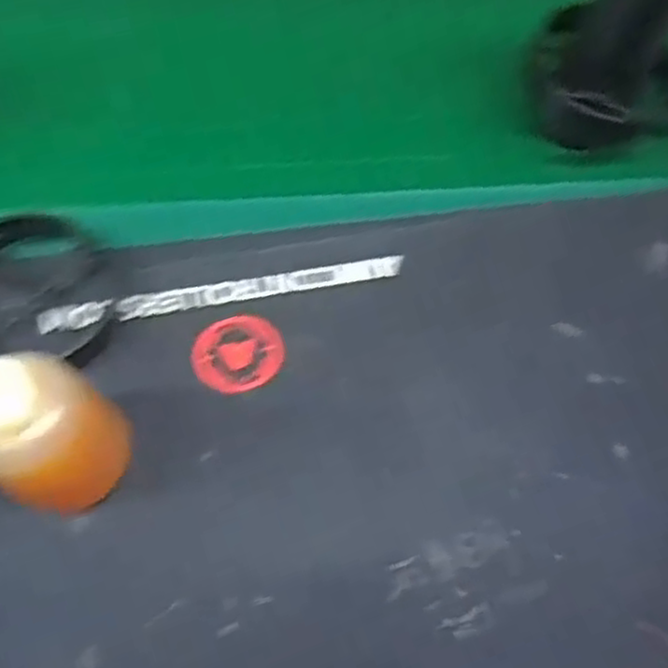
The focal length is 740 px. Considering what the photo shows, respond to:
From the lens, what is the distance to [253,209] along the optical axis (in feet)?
1.563

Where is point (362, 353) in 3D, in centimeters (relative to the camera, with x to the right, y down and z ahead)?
(1.8, 1.3, 46.3)

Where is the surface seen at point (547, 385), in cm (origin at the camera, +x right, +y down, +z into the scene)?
(14.1, 3.5, 48.1)

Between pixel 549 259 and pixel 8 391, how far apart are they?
337 millimetres

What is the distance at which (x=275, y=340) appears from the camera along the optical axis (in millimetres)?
450

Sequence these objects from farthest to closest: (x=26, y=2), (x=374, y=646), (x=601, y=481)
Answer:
(x=26, y=2), (x=601, y=481), (x=374, y=646)

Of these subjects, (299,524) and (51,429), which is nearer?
(51,429)

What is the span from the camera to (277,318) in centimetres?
46.0

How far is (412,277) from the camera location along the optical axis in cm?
47.3

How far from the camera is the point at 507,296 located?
485 mm

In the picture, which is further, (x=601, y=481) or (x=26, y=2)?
(x=26, y=2)

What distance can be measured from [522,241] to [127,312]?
25.6 centimetres

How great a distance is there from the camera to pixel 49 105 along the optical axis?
29.66 inches

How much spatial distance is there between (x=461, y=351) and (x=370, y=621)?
17.7 centimetres

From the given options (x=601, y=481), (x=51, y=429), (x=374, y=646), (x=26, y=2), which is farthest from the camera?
(x=26, y=2)

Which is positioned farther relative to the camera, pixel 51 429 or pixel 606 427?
pixel 606 427

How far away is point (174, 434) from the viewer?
43.1 centimetres

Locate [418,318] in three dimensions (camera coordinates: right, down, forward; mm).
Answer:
(54, -9, 473)

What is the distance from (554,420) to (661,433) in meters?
0.068

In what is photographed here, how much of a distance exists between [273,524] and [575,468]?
0.651 ft

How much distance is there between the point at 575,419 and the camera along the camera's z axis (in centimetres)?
47.7

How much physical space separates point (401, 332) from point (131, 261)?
0.174 metres

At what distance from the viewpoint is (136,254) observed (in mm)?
466
